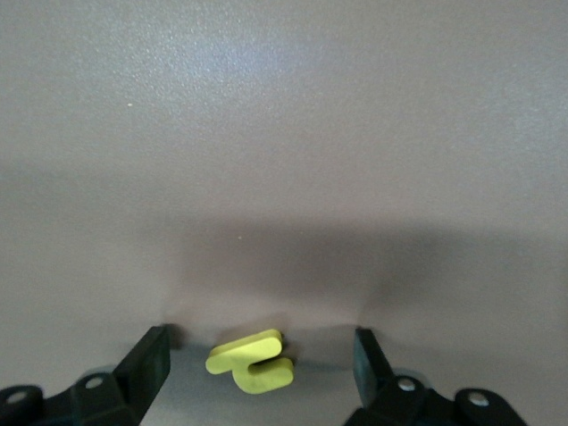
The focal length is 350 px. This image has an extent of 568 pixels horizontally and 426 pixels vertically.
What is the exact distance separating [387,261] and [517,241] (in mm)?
55

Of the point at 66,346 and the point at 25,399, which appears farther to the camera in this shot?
the point at 66,346

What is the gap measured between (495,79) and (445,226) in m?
0.06

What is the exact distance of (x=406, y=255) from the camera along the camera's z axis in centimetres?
14.4

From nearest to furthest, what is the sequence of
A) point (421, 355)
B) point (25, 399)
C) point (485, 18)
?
point (25, 399) < point (485, 18) < point (421, 355)

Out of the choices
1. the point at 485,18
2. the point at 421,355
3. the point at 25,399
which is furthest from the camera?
the point at 421,355

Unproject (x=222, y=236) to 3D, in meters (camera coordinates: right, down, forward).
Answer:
(-0.026, 0.010, 0.145)

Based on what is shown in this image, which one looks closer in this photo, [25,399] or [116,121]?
[25,399]

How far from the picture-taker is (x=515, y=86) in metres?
0.13

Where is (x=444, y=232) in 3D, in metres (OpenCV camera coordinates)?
(0.066, 0.008, 0.142)

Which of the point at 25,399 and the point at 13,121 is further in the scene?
the point at 13,121

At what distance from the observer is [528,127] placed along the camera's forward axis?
0.14 meters

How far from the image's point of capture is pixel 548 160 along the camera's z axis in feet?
0.45

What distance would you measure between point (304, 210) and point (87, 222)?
3.61 inches

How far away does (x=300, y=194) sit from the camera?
0.14m

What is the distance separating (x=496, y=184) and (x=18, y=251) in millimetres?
203

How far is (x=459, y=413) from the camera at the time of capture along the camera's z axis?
0.317 feet

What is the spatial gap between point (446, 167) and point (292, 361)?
10.5 cm

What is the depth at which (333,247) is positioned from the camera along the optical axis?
5.68 inches

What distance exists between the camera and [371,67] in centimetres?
13.3

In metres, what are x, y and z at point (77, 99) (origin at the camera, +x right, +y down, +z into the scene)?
(-0.083, -0.046, 0.138)

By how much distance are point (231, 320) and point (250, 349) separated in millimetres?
15

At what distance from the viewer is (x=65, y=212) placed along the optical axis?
0.477 feet
